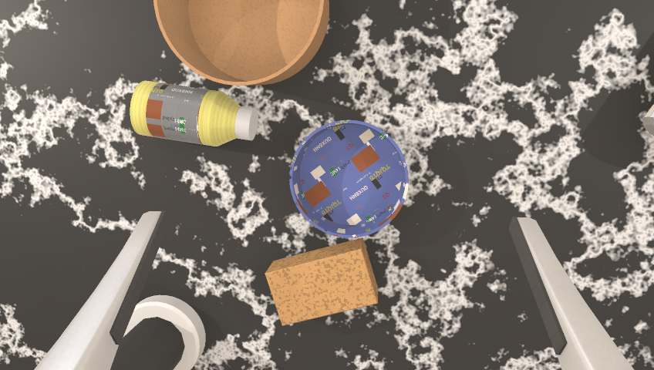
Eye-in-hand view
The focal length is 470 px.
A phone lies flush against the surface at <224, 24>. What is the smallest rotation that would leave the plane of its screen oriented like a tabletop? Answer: 0°
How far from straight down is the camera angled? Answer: 12°
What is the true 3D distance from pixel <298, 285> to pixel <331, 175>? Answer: 0.109 metres
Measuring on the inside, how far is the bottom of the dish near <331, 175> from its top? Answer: 0.027 metres
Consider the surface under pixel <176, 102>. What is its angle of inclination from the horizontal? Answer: 25°
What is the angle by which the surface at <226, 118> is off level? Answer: 33°
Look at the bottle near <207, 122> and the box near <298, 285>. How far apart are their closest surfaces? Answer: 0.123 metres
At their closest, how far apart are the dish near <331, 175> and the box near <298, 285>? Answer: 0.010 metres
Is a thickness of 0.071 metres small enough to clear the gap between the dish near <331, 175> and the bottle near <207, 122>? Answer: no
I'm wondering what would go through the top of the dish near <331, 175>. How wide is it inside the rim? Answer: 0.102 metres
